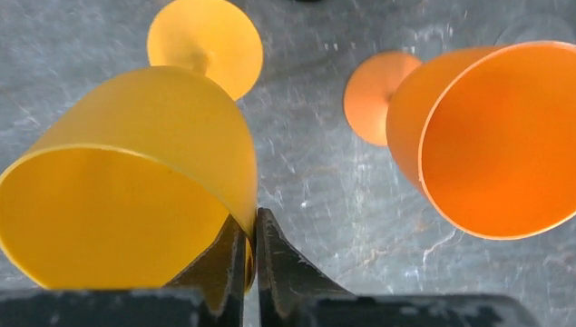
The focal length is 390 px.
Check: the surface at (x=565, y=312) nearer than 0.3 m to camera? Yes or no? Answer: no
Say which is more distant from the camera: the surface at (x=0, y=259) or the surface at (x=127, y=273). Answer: The surface at (x=0, y=259) is more distant.
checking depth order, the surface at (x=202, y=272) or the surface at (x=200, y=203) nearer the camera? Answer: Pretty sure it's the surface at (x=202, y=272).
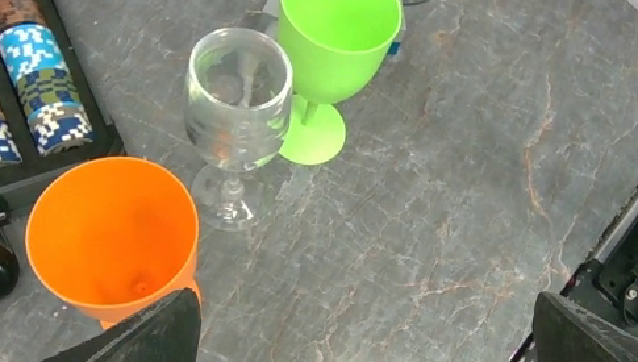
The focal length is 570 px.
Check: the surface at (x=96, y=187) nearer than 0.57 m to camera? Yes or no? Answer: yes
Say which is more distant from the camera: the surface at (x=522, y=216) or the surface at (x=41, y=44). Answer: The surface at (x=522, y=216) is more distant.
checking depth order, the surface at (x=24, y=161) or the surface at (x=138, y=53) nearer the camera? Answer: Pretty sure it's the surface at (x=24, y=161).
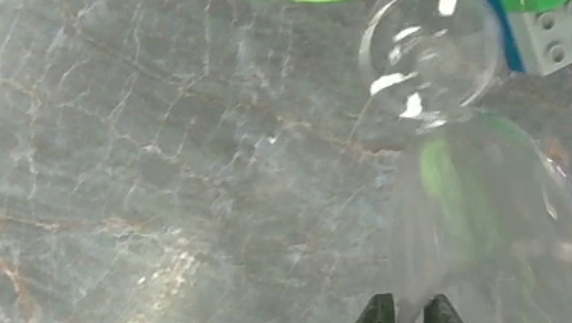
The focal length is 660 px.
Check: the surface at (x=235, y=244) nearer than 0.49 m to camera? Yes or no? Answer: yes
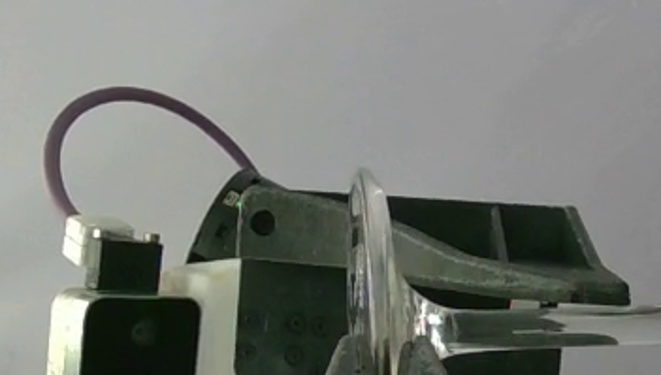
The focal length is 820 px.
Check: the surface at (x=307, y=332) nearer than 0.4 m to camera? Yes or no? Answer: yes
